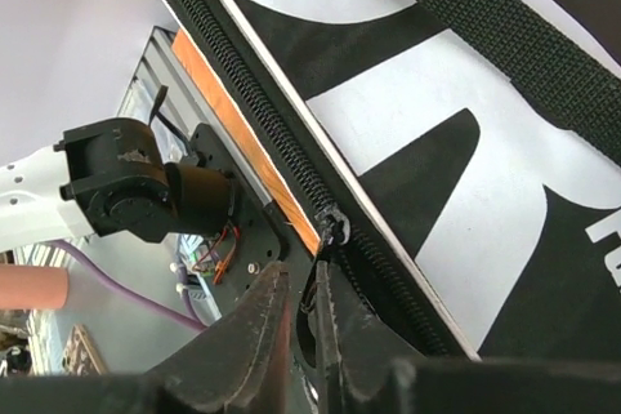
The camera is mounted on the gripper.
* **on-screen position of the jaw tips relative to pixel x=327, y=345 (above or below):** above
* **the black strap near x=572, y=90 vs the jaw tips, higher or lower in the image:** higher
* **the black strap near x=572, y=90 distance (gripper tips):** 101 mm
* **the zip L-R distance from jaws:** 42 mm to the right
